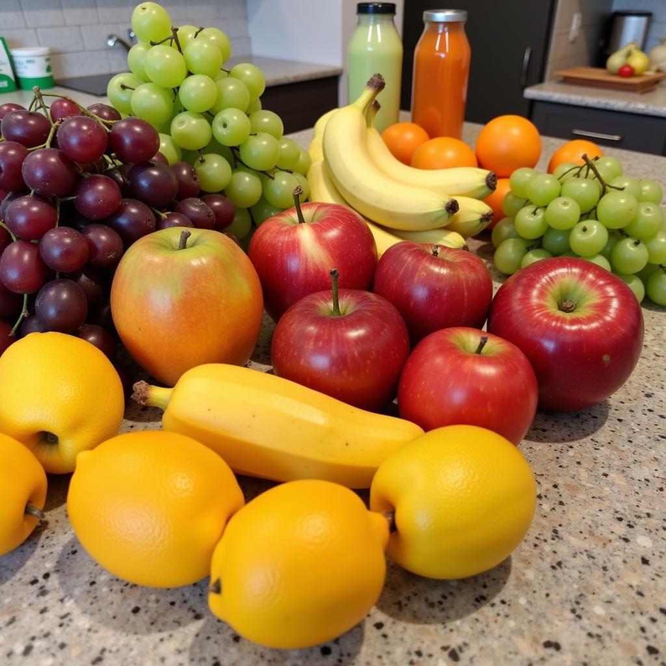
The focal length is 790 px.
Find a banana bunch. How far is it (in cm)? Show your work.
Pixel: (393, 181)
Edge pixels: (313, 134), (480, 230)
Apparent size = sqrt((480 - 313)^2 + (230 - 134)^2) = 193 px
True size ≈ 14.5 cm
Depth = focal length * true size / apparent size = 790 * 14.5 / 193 = 59.4 cm
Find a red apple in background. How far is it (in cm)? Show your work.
Pixel: (571, 329)
Edge pixels: (523, 269), (617, 387)
Apparent size = sqrt((617 - 523)^2 + (387 - 269)^2) = 151 px
True size ≈ 8.7 cm
Depth = focal length * true size / apparent size = 790 * 8.7 / 151 = 45.5 cm
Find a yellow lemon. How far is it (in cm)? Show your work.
Pixel: (299, 564)
Edge pixels: (218, 616), (379, 514)
Apparent size = sqrt((379 - 218)^2 + (616 - 514)^2) = 191 px
True size ≈ 8.0 cm
Depth = focal length * true size / apparent size = 790 * 8.0 / 191 = 33.1 cm
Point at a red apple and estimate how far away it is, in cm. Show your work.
Pixel: (186, 302)
Edge pixels: (111, 285), (260, 319)
Apparent size = sqrt((260 - 111)^2 + (319 - 285)^2) = 153 px
True size ≈ 8.8 cm
Depth = focal length * true size / apparent size = 790 * 8.8 / 153 = 45.4 cm
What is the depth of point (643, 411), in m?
0.476
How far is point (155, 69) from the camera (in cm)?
54.2
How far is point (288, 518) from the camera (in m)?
0.338
